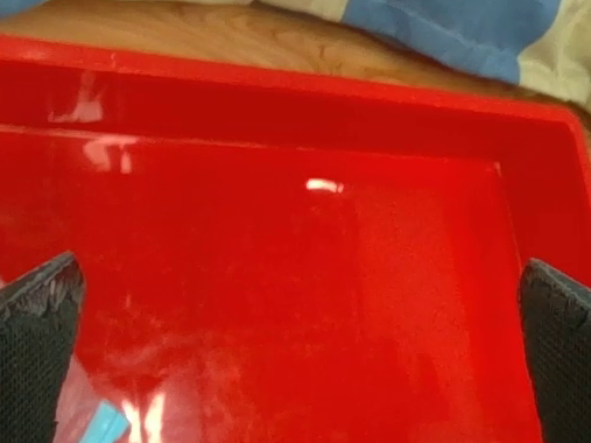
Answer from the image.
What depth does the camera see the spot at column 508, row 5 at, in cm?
53.5
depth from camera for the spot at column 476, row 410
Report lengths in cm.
53.9
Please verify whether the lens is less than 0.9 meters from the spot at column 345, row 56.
Yes
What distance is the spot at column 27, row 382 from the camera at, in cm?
12.1
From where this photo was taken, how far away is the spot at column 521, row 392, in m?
0.566
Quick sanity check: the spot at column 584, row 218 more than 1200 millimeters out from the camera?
No
